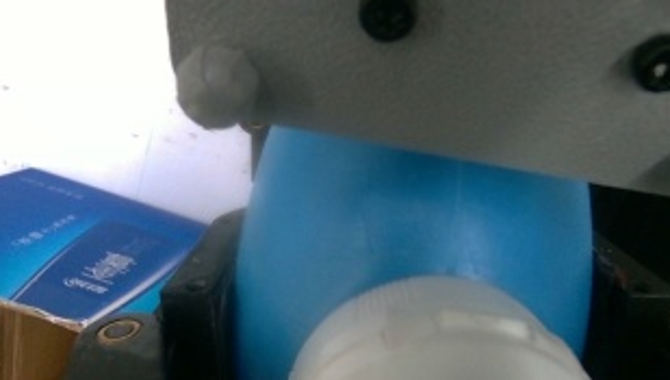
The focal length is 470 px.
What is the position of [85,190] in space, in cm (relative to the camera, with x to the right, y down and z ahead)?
(-19.2, 0.0, 36.6)

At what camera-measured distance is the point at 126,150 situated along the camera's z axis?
0.369 meters

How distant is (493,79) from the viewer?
4.7 cm

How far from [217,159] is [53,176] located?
13.0 centimetres

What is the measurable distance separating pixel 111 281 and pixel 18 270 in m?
0.045

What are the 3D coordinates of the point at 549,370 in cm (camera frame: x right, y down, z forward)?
(2.3, 2.0, 5.0)

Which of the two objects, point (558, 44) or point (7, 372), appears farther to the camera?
point (7, 372)

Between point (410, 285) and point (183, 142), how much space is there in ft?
1.090

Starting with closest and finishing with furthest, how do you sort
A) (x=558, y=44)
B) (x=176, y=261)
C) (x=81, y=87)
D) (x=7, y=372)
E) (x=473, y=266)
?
(x=558, y=44) → (x=473, y=266) → (x=7, y=372) → (x=176, y=261) → (x=81, y=87)

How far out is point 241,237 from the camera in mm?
82

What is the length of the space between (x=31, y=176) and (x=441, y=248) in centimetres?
38.0

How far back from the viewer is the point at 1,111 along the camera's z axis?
36.7 cm

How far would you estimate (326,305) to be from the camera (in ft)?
0.224

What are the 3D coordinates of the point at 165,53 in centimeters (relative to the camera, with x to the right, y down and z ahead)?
(-12.2, -9.9, 34.8)

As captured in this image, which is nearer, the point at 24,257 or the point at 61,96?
the point at 24,257

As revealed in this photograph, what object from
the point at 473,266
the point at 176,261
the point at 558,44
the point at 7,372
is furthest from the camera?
the point at 176,261

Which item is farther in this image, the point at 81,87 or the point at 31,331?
the point at 81,87

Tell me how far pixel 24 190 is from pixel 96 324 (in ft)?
1.059

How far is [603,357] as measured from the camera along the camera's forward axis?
0.247 feet

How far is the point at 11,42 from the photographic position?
35.3cm

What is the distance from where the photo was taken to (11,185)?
0.335 m

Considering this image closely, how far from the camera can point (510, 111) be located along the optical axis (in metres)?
0.049

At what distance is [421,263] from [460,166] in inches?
0.61
